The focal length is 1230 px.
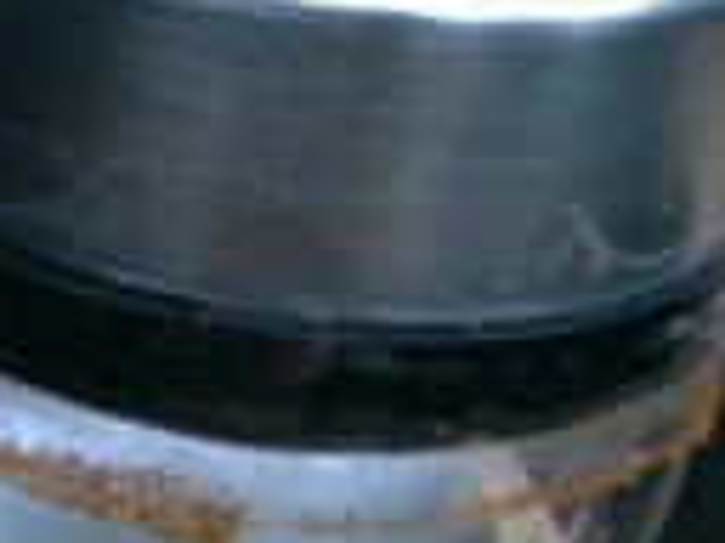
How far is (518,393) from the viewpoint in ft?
0.214

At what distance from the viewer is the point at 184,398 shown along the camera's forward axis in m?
0.059

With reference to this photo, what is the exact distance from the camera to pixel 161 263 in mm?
56

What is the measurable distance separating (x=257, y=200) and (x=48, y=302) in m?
0.011

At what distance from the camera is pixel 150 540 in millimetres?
63

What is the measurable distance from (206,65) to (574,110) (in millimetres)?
17

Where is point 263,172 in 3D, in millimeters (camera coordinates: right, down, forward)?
(-4, -4, 54)

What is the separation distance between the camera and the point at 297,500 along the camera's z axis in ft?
0.208

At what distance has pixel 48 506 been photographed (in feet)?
0.205

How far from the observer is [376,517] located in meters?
0.066

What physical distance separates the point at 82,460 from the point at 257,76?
0.072 ft

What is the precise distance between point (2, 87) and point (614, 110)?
0.027 meters

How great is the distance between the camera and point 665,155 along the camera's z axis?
62mm

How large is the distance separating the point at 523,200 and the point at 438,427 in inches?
0.49

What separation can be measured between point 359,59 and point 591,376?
24 millimetres

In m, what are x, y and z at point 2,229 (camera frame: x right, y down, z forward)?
(-0.017, -0.002, 0.056)

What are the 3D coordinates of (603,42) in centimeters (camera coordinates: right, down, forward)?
(1.0, -1.0, 5.6)

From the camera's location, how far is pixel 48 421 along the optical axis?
0.060m
